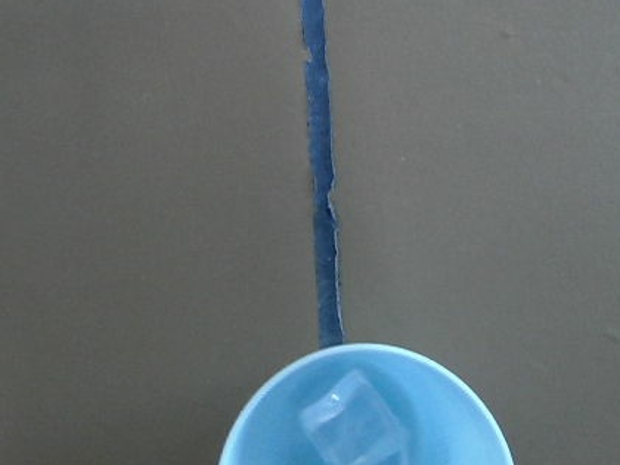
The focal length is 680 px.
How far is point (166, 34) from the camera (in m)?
0.283
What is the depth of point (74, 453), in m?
0.255
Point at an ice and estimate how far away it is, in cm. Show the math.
Pixel: (360, 442)
Edge pixels: (325, 464), (398, 421)
Apparent size = sqrt((398 - 325)^2 + (464 - 421)^2) = 85 px
True size ≈ 3.0 cm
Distance = focal length * true size / apparent size = 680 * 3.0 / 85 = 24.0 cm
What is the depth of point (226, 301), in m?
0.264
